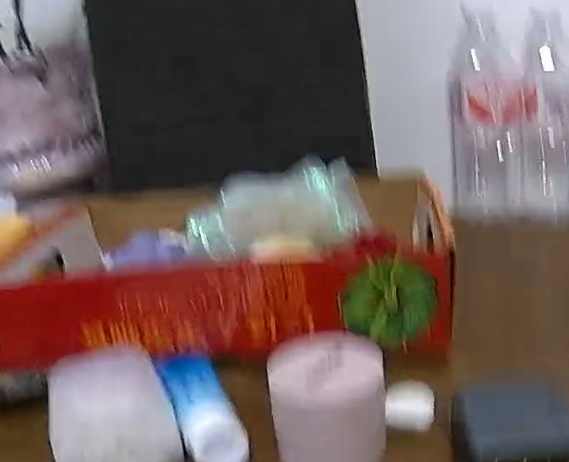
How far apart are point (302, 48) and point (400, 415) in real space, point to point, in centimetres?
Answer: ~35.1 centimetres
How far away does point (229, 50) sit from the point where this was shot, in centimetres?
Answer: ~55.8 centimetres
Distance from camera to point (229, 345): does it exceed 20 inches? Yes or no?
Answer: No
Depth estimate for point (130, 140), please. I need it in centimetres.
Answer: ~59.9 centimetres
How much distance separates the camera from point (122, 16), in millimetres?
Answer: ~563 millimetres
